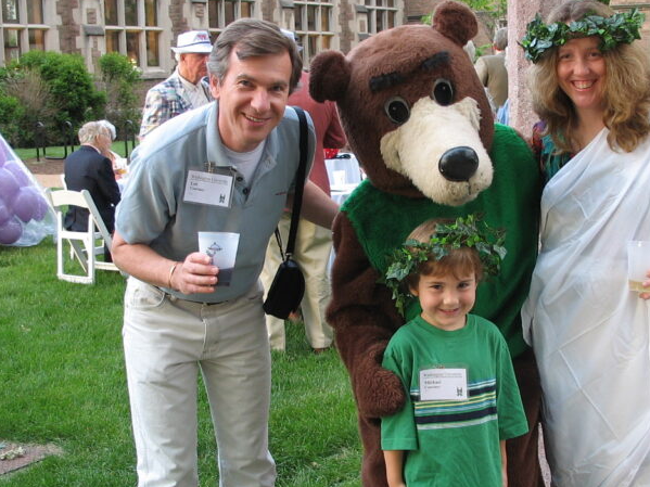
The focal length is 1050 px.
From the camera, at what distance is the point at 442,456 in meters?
2.57

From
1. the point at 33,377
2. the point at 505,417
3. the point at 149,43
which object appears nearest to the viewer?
the point at 505,417

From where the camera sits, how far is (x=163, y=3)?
27.6 meters

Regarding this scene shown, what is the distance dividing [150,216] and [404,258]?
73cm

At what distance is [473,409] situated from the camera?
2574mm

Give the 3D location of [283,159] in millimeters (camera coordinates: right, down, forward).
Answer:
(-116, -237, 3022)

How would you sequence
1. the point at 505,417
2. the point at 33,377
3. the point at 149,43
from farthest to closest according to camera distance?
the point at 149,43, the point at 33,377, the point at 505,417

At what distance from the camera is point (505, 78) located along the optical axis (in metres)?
7.65

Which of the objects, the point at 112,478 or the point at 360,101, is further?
the point at 112,478

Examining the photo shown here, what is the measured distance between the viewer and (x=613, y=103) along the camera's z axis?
271cm

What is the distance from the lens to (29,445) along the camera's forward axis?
16.7ft

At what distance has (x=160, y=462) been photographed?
3.01 m

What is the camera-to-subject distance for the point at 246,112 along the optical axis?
279 cm

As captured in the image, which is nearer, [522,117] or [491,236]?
[491,236]

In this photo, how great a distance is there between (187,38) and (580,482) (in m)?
4.39

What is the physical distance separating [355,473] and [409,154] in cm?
215

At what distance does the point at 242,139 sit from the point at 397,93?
440mm

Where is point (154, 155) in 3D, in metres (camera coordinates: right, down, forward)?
(-0.45, -0.23, 2.84)

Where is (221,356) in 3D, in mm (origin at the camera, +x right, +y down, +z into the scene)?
(-295, 325, 3065)

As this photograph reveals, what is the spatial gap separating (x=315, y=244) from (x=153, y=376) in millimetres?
3617

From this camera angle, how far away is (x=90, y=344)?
6.83m

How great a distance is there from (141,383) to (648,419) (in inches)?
55.1

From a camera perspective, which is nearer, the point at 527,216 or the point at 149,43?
the point at 527,216
